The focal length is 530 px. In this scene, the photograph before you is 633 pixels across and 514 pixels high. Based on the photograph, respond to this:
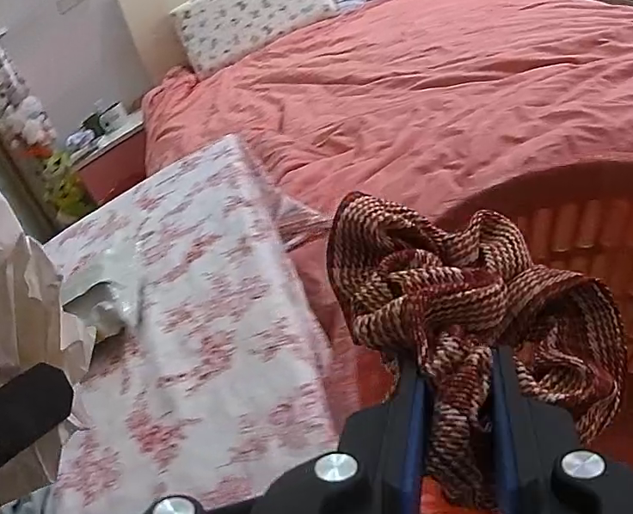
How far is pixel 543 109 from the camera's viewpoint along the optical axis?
86.8 centimetres

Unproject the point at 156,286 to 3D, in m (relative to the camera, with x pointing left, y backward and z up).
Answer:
(0.133, -0.419, -0.024)

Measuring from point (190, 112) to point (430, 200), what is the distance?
4.343 feet

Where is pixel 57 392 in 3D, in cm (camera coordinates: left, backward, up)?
(8.7, -15.5, -4.3)

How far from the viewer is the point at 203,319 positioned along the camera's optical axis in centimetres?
35.7

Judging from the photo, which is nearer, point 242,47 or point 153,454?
point 153,454

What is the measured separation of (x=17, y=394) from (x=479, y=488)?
13.4 centimetres

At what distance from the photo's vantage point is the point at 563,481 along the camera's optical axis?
6.8cm

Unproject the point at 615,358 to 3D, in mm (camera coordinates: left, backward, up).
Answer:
(-72, -114, -26)

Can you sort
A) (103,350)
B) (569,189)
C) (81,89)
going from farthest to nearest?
1. (81,89)
2. (103,350)
3. (569,189)

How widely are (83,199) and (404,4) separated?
1743 mm

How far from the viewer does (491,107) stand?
3.138ft

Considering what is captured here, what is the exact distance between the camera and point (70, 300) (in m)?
0.384

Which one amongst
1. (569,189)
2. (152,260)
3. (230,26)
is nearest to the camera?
(569,189)

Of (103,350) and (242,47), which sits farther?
(242,47)

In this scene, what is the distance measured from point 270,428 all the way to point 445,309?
0.168 m

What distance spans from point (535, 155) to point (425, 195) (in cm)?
18.5

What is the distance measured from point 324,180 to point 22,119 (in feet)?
6.472

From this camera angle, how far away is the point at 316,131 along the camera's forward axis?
122.9 centimetres

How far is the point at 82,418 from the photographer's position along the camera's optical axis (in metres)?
0.332

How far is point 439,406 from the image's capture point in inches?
4.11

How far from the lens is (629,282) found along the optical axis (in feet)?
1.171

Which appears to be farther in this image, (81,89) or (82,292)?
(81,89)
